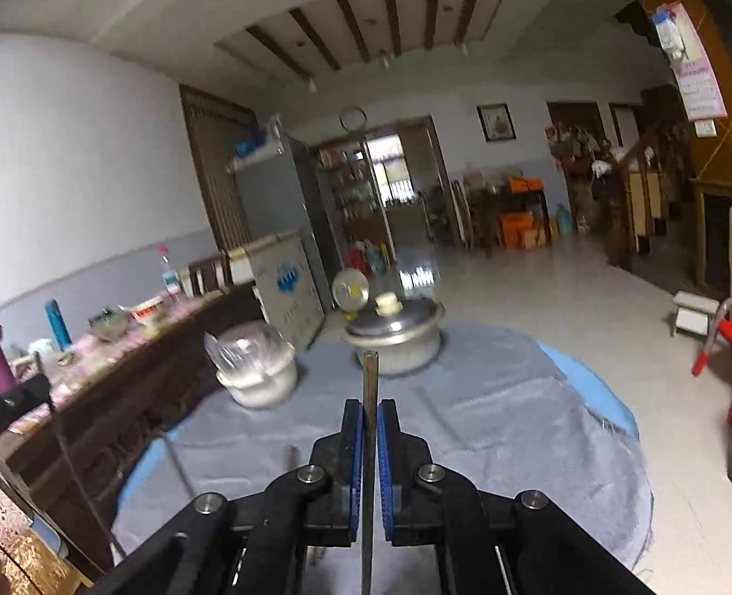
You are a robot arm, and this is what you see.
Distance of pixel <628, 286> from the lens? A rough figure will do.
The depth is 2.0 m.
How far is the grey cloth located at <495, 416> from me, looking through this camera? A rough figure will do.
The camera is 0.5 m from the grey cloth located at <495, 416>.
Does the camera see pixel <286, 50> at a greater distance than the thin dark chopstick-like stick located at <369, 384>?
Yes
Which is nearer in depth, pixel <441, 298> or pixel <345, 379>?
Looks like pixel <345, 379>.
